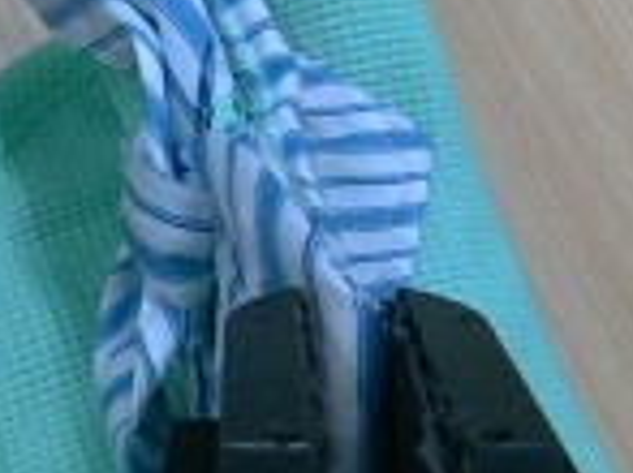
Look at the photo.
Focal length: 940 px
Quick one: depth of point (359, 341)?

About 0.089 m.

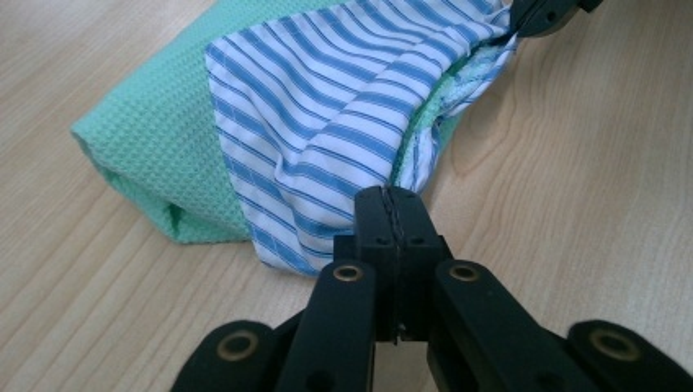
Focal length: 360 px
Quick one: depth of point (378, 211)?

About 0.089 m.

